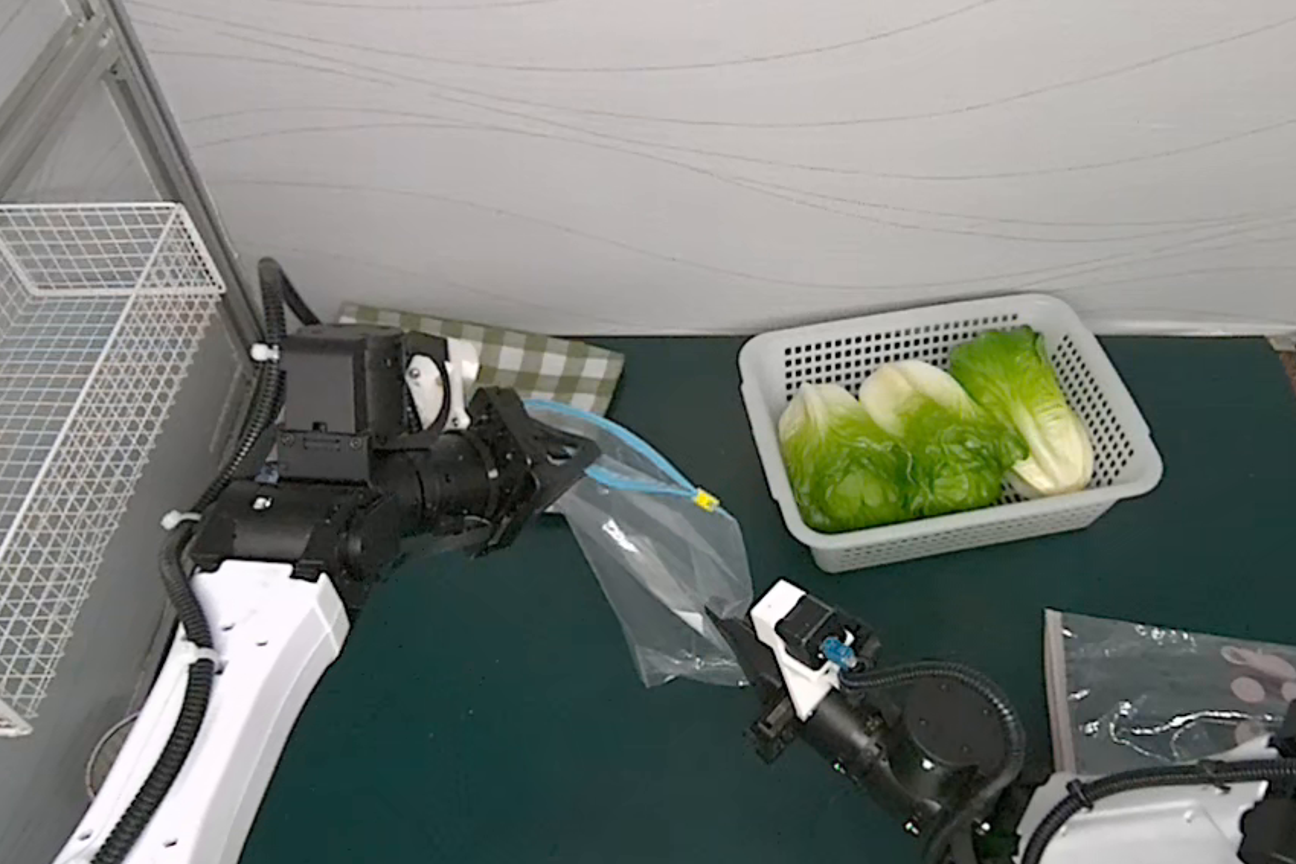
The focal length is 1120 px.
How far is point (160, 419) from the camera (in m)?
0.737
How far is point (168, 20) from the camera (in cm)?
96.5
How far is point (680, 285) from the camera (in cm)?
118.3
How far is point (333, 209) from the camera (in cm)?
112.2
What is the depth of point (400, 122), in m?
1.050
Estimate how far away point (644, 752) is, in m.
0.950
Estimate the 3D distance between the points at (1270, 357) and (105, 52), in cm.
118.5
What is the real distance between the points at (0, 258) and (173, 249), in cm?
13.8
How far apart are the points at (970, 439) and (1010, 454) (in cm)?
6.0
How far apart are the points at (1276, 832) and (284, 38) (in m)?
0.972
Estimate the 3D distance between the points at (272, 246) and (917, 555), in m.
0.734
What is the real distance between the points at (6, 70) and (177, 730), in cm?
64.9
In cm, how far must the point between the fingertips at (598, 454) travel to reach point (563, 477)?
6.5
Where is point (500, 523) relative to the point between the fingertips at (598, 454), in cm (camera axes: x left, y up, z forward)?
5.1, -4.3, -7.4
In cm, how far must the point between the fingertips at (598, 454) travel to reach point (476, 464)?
11.6
